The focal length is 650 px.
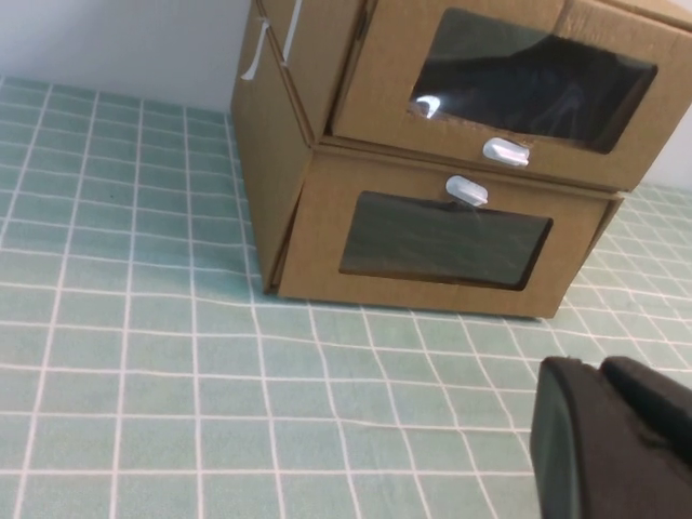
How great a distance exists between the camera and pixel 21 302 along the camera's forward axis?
1.478ft

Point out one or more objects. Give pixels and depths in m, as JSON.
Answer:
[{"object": "shoe box", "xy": [508, 88], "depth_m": 0.458}]

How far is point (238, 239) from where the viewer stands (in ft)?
1.90

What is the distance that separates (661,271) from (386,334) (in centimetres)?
40.8

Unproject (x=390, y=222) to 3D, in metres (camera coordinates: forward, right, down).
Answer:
(0.511, 0.040, -0.036)

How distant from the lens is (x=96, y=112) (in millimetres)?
678

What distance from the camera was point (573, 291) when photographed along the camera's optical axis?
0.68 meters

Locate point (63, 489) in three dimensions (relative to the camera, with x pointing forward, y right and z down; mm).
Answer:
(356, -149, 119)

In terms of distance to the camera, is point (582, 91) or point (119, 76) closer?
point (582, 91)

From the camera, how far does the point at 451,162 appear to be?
19.23 inches

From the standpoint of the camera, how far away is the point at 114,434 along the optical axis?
0.39 m

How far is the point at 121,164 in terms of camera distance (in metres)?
0.62

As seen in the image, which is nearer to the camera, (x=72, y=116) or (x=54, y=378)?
(x=54, y=378)

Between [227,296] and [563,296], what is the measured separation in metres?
0.30

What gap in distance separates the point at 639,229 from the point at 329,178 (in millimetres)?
537

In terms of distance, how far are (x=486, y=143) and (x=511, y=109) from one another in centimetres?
2.9

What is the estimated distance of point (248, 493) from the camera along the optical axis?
0.39 metres
